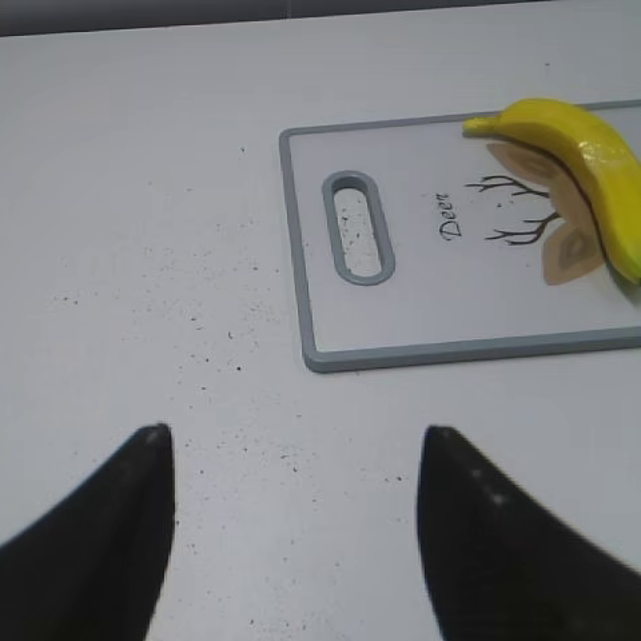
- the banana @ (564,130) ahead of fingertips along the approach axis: 14.5 inches
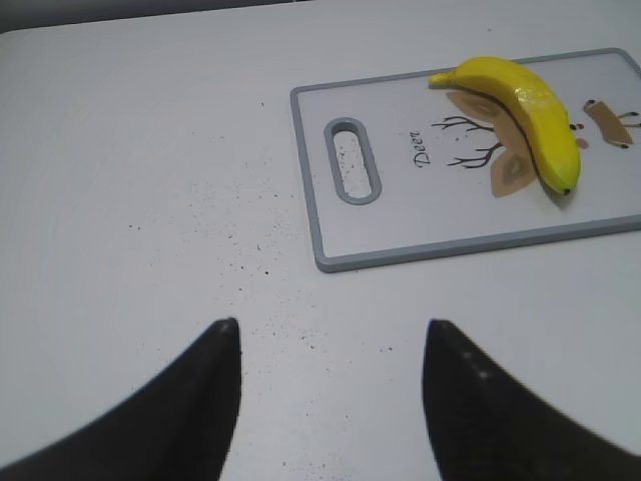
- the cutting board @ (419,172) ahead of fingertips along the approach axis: 12.8 inches
